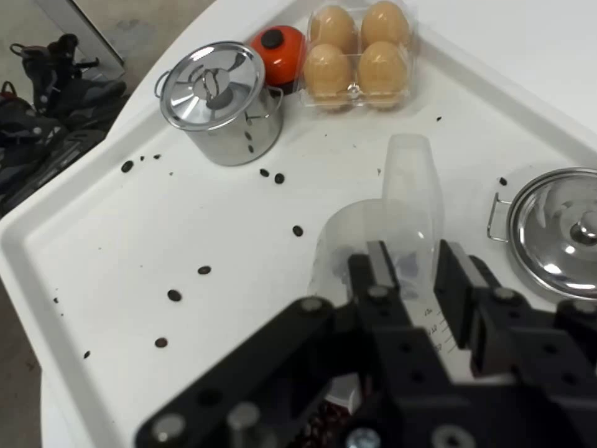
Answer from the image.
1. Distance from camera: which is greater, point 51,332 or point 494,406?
Point 51,332
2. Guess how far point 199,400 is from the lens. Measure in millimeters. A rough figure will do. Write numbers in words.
Ninety millimetres
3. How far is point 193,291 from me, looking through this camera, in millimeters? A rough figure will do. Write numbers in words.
Four hundred four millimetres
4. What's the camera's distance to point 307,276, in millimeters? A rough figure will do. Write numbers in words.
Three hundred eighty-one millimetres
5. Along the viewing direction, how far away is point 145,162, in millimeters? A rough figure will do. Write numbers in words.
Four hundred seventy-five millimetres
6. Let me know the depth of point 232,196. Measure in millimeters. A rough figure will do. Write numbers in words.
Four hundred thirty-two millimetres
